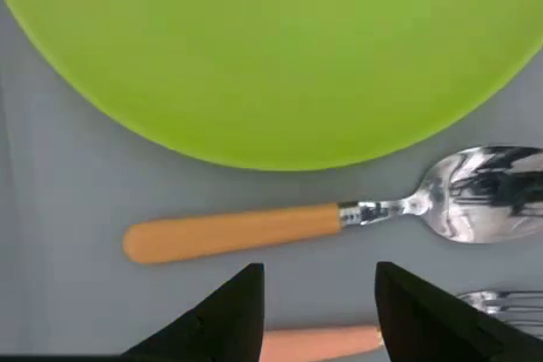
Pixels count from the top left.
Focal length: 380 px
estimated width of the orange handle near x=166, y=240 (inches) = 0.6
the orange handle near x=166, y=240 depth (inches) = 6.6
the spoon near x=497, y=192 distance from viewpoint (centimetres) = 16.5
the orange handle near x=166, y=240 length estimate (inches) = 3.8
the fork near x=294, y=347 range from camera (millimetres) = 169
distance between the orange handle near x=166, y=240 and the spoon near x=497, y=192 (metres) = 0.146
